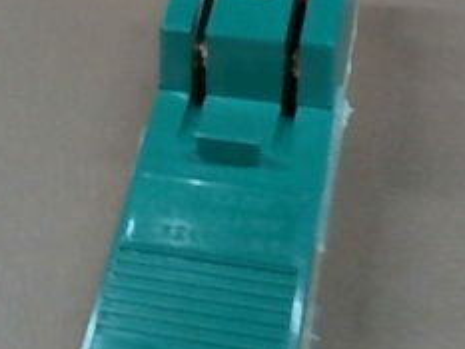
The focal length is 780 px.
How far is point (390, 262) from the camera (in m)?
0.194
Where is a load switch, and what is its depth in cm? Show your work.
Pixel: (234, 182)
Endpoints: (149, 121), (335, 157)
Size in the image = √((335 - 149)² + (157 - 121)²) = 189 px
Physical size ≈ 4.4 cm
Depth = focal length × physical size / size in the image = 780 × 4.4 / 189 = 18.2 cm
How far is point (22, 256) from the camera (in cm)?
19.9
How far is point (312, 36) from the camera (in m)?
0.172
